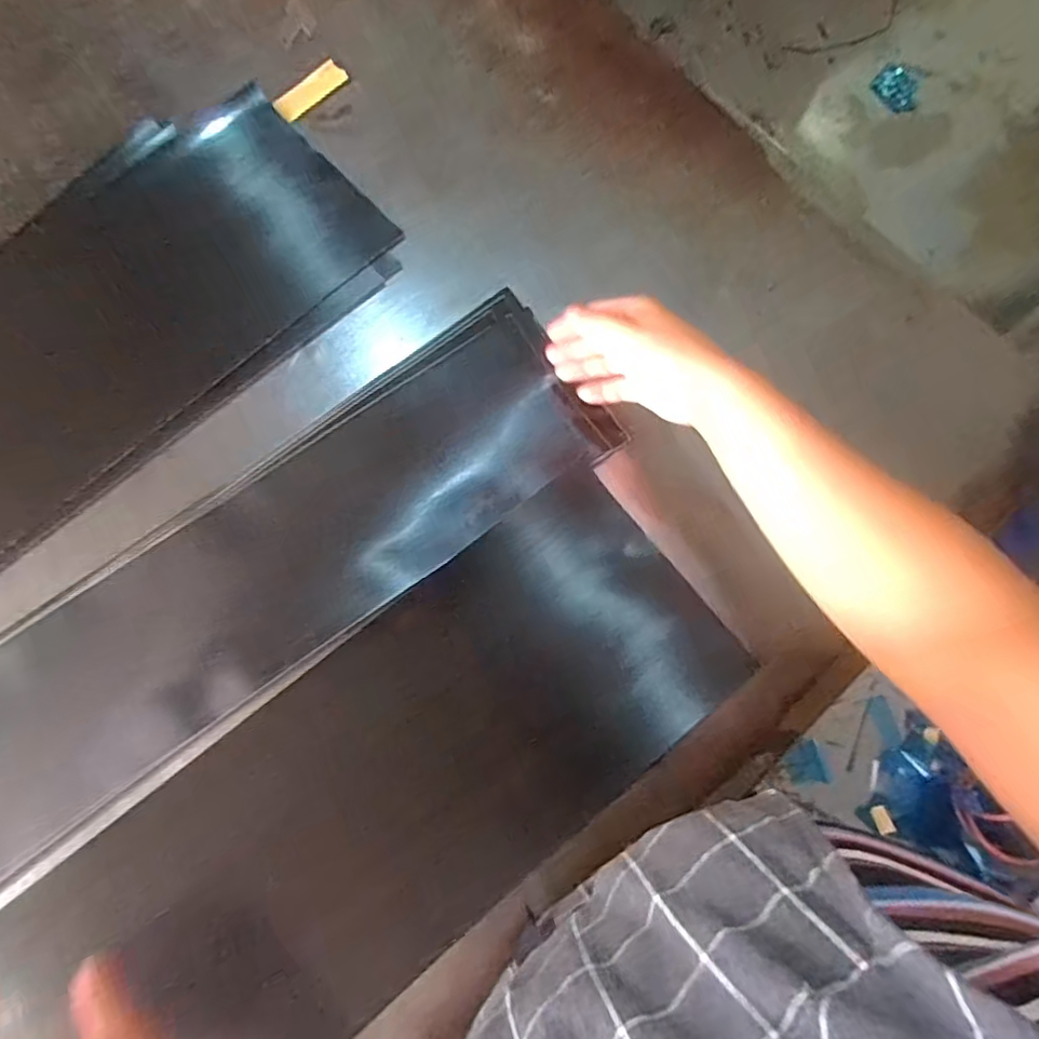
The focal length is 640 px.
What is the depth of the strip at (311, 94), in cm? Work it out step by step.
Edge pixels: (281, 116), (343, 67)
Physical size ≈ 7.4 cm
Apparent size = √((343 - 281)² + (116 - 67)²) = 79 px
Distance from the camera = focal length · physical size / apparent size = 640 · 7.4 / 79 = 59.9 cm
